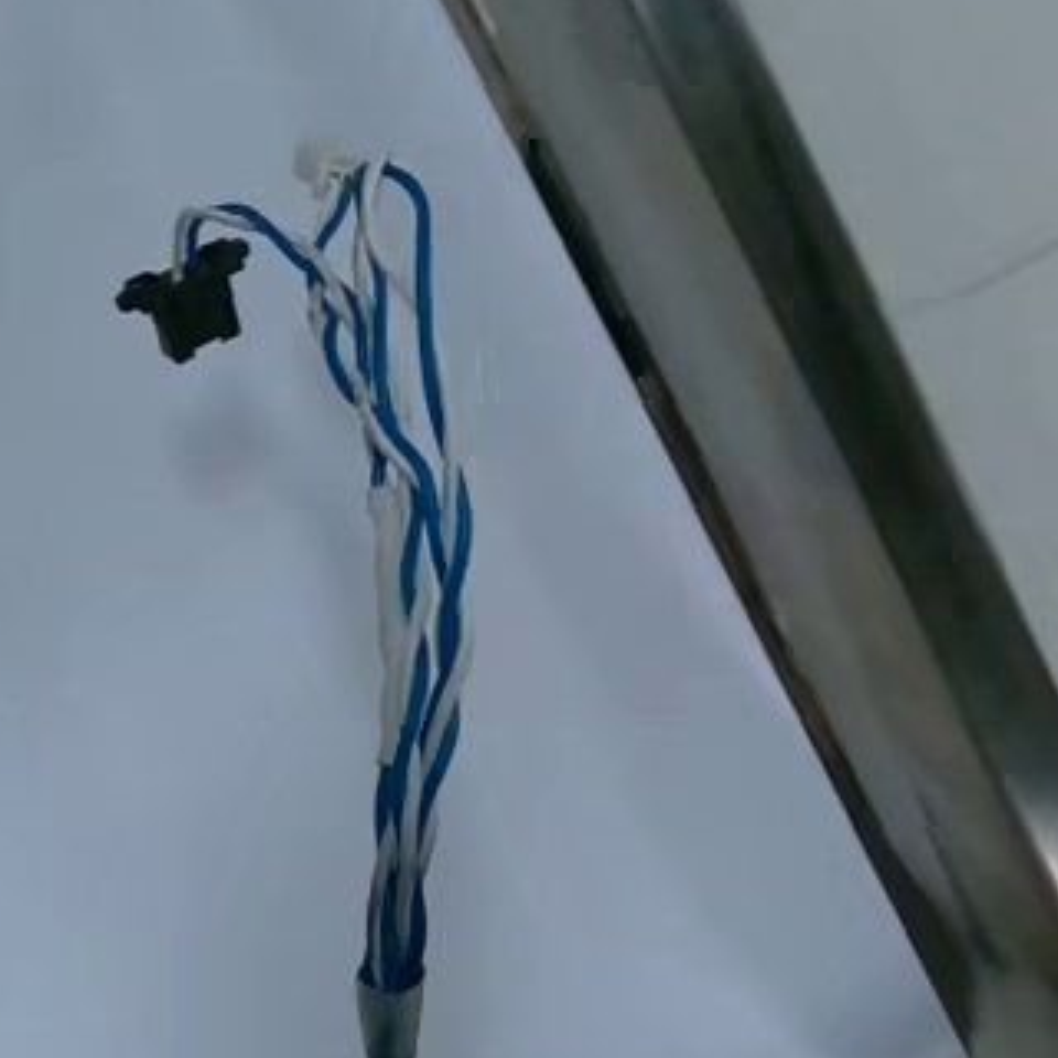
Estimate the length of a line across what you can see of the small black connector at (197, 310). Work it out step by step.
Real span: about 1.0 cm
Endpoints: (179, 270), (212, 342)
Span in pixels = sqrt((212 - 179)^2 + (342 - 270)^2) = 79 px
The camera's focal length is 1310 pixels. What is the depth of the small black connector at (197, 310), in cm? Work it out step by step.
Distance from the camera = focal length * real span / span in pixels = 1310 * 1.0 / 79 = 16.6 cm
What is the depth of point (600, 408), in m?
0.179
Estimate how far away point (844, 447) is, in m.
0.155
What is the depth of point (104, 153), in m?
0.172
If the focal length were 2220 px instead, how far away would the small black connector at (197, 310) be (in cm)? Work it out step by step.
Distance from the camera = focal length * real span / span in pixels = 2220 * 1.0 / 79 = 28.1 cm
